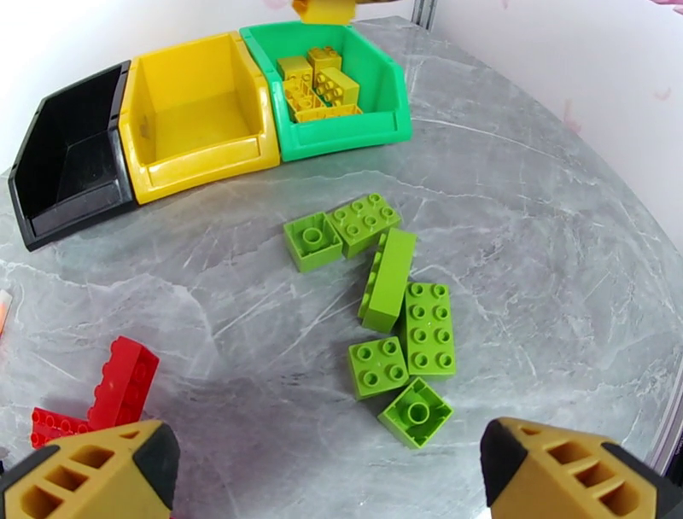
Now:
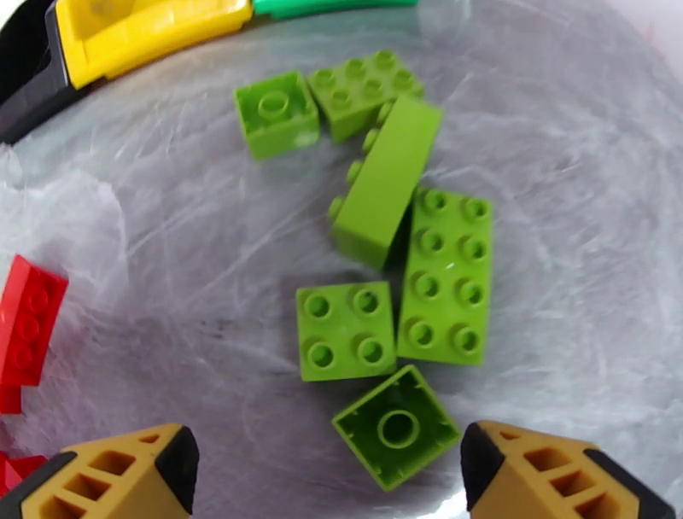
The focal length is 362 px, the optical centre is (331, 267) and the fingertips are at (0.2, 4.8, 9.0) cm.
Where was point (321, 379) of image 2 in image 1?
[371, 392]
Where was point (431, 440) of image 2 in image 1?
[438, 416]
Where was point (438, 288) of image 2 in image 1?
[425, 335]
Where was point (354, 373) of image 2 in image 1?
[389, 386]
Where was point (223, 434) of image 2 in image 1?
[306, 446]
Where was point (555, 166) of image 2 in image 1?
[484, 254]
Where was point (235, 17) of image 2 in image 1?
[267, 162]
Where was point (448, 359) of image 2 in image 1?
[437, 372]
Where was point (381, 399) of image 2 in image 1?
[405, 397]
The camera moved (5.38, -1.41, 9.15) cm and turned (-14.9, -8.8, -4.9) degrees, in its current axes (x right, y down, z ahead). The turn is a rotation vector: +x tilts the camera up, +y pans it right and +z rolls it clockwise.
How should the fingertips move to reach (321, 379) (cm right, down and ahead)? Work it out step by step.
Match in image 1: (371, 392)
Lens distortion: small
Without the rotation = (371, 392) rotated by (14.9, 8.8, 4.9) degrees = (418, 300)
Shift in x = 418 − 321 = 97 px
Pixels from centre = 418 − 331 = 87 px
Depth = (focal length × move right − pixels from centre × move ahead) ÷ shift = (362 × 5.38 − 87 × 9.15) ÷ 97 = (1947.56 − 796.05) ÷ 97 = 1151.51 ÷ 97 = 11.9 cm
Right of the camera = (x − centre x) × depth ÷ focal length = (321 − 331) × 11.9 ÷ 362 = -0.3 cm
Down from the camera = (y − centre y) × depth ÷ focal length = (379 − 267) × 11.9 ÷ 362 = 3.7 cm
Offset = (right, down, depth) − fingertips = (-0.3, 3.7, 11.9) − (0.2, 4.8, 9.0) = (-0.5, -1.1, 2.9) cm
Between the fingers? no
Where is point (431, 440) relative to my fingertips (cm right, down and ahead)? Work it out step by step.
Match in image 1: (438, 416)
Lens distortion: small
Without the rotation = (438, 416) rotated by (14.9, 8.8, 4.9) degrees = (482, 330)
Shift in y = 330 − 440 = -110 px
Pixels from centre = 330 − 267 = 63 px
Depth = (focal length × move down − pixels from centre × move ahead) ÷ shift = (362 × (-1.41) − 63 × 9.15) ÷ (-110) = (-510.42 − 576.45) ÷ (-110) = -1086.87 ÷ (-110) = 9.9 cm
Right of the camera ≈ 3.1 cm
Down from the camera ≈ 5.4 cm
Offset = (right, down, depth) − fingertips = (3.1, 5.4, 9.9) − (0.2, 4.8, 9.0) = (2.9, 0.6, 0.9) cm
Between the fingers? maybe
